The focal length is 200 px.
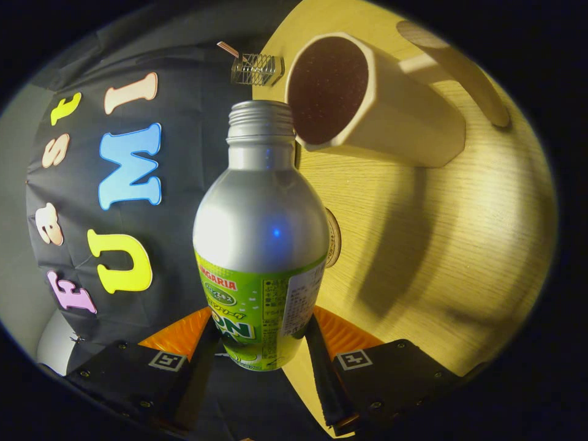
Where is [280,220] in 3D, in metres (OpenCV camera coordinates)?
(-0.005, 0.000, 0.070)

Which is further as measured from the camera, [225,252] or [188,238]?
[188,238]

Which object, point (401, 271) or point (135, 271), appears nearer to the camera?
point (401, 271)

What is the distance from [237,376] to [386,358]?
0.908m

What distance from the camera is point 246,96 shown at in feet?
1.964

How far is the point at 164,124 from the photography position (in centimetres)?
52.5

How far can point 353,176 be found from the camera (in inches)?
8.38

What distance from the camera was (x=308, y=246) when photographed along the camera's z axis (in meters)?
0.075

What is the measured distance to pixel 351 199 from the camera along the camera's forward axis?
219mm

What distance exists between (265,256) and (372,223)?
0.154m

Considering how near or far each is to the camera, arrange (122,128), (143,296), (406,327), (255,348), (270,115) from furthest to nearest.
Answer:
1. (143,296)
2. (122,128)
3. (406,327)
4. (255,348)
5. (270,115)

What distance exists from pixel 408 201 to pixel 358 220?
0.069 m

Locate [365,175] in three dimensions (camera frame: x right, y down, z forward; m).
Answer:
(0.076, -0.053, 0.196)

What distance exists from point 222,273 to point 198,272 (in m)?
0.678

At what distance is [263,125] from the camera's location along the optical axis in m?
0.068

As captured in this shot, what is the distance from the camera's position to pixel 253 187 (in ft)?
0.236

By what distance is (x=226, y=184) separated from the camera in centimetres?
7.4
